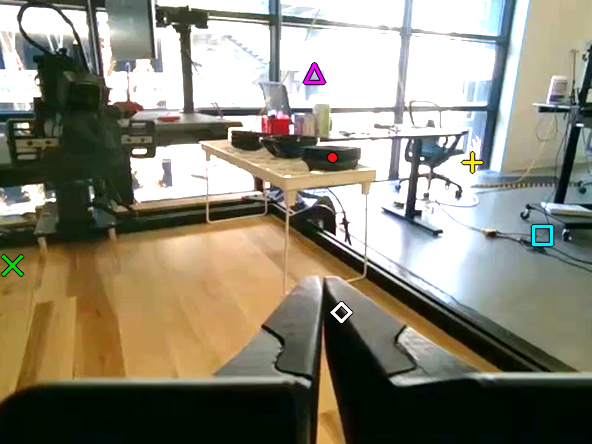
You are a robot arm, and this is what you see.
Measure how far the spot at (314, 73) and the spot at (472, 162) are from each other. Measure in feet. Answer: 7.1 feet
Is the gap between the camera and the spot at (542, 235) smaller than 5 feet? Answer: no
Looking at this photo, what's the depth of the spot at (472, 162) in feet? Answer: 14.9 feet
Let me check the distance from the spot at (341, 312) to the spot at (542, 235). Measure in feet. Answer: 12.0 feet
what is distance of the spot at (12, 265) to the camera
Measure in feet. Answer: 1.9 feet
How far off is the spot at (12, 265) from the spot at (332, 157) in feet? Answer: 1.6 feet
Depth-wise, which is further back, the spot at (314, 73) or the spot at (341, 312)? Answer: the spot at (314, 73)
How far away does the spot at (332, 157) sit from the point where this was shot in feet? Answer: 1.7 feet
